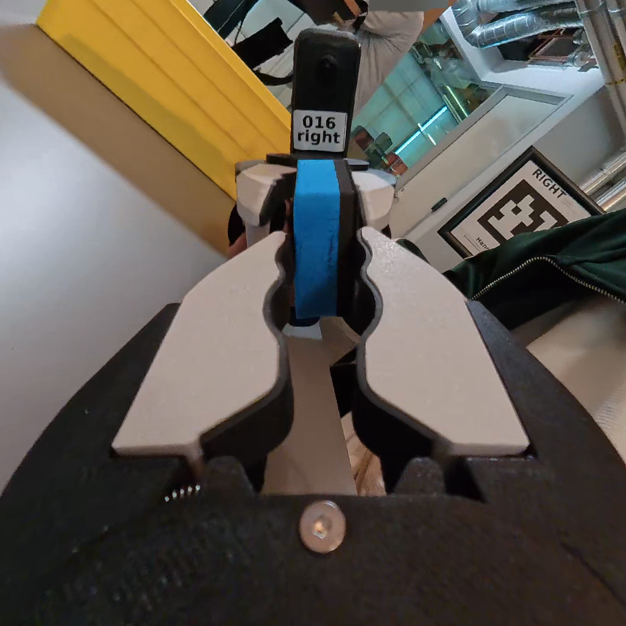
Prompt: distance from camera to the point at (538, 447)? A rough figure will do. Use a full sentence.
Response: Relative to the camera, the point at (538, 447) sits at a depth of 0.06 metres.

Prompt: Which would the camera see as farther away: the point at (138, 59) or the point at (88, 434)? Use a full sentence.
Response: Of the point at (138, 59) and the point at (88, 434), the one farther from the camera is the point at (138, 59).

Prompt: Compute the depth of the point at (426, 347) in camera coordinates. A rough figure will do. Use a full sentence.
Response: The point at (426, 347) lies at roughly 0.08 metres from the camera.

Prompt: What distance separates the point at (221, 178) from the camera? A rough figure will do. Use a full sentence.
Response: The point at (221, 178) has a depth from the camera of 0.41 metres.

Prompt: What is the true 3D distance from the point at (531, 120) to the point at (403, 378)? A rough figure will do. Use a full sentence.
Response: The Euclidean distance from the point at (531, 120) to the point at (403, 378) measures 3.93 metres.

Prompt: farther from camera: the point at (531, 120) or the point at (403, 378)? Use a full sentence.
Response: From the camera's viewpoint, the farther of the point at (531, 120) and the point at (403, 378) is the point at (531, 120).

